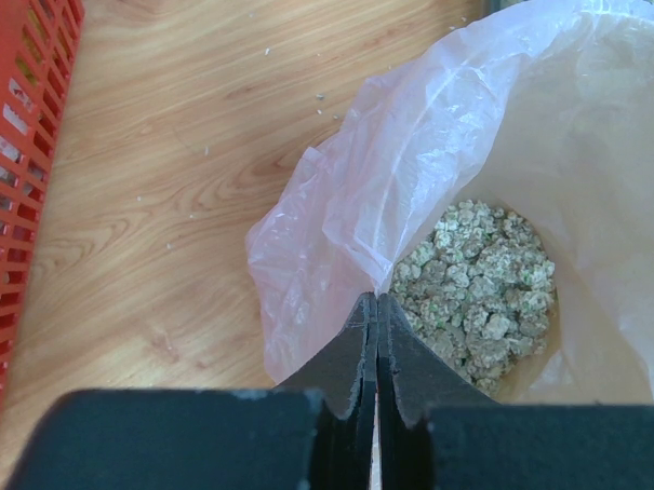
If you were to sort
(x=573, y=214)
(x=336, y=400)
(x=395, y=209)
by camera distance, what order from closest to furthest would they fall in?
1. (x=336, y=400)
2. (x=395, y=209)
3. (x=573, y=214)

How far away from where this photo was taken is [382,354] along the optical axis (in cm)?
9.4

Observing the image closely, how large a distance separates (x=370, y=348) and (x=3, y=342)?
32.6cm

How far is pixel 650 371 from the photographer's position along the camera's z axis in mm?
244

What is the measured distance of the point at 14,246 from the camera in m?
0.315

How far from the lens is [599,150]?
10.39 inches

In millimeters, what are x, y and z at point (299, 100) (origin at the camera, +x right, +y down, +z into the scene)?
(-22, -125, 410)

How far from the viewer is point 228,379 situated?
38.2 centimetres

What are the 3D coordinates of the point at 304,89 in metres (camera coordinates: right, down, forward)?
(-0.018, -0.136, 0.411)

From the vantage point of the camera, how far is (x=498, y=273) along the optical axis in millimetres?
363

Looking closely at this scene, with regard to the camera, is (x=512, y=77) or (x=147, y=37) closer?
(x=512, y=77)

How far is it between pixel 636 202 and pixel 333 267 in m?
0.214

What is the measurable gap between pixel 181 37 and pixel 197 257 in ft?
0.595

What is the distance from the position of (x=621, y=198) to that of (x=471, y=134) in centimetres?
17.6

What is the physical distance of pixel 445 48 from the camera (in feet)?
0.526

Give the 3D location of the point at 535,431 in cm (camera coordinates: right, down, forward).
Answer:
(1.4, 1.3, 3.1)

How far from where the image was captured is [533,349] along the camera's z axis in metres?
0.344

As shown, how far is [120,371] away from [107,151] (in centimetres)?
16.9

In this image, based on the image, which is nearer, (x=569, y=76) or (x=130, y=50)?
(x=569, y=76)

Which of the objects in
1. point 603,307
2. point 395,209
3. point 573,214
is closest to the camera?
point 395,209

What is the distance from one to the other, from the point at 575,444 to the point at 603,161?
0.291m

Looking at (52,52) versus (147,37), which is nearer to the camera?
(52,52)

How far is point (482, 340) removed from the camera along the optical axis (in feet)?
1.157
